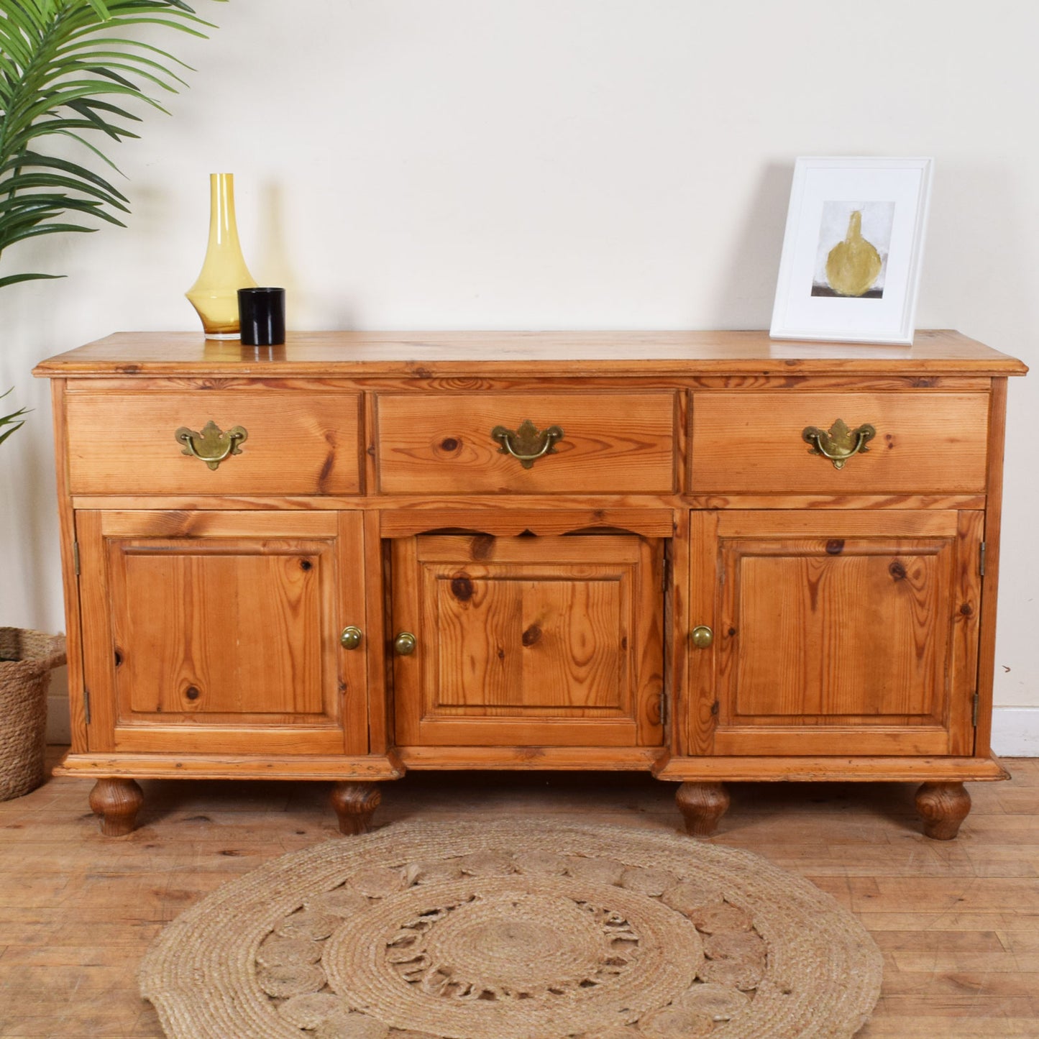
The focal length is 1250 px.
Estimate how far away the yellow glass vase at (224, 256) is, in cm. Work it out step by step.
Edge pixels: (232, 177), (202, 323)
Real size ≈ 28.5 cm
Size in the image = √((232 − 202)² + (323 − 177)²) = 149 px
Depth = focal length × real size / size in the image = 1250 × 28.5 / 149 = 239.1 cm
